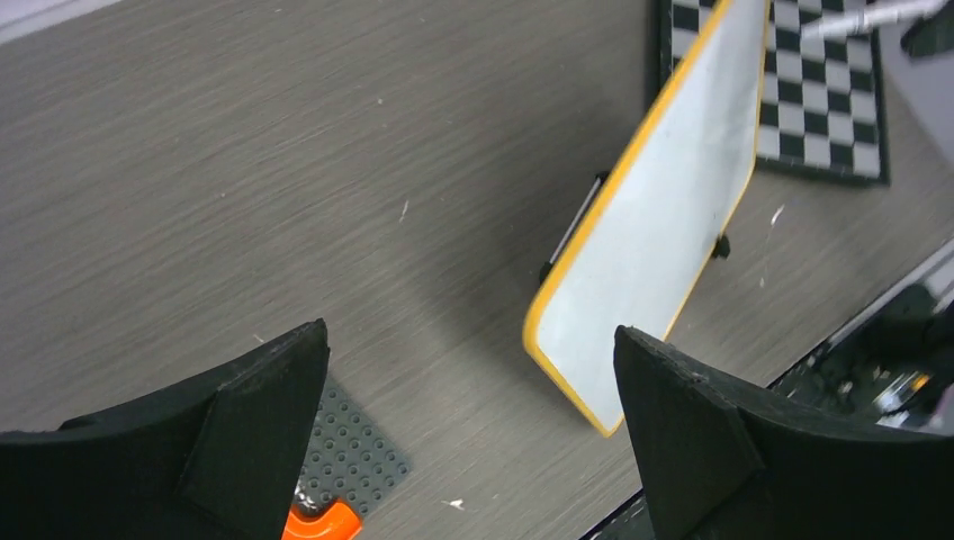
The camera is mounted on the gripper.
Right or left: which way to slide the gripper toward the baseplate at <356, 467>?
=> left
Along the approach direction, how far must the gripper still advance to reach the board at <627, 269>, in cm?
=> 14.5 cm
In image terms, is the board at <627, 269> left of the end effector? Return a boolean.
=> false
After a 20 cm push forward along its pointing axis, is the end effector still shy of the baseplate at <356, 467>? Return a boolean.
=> false
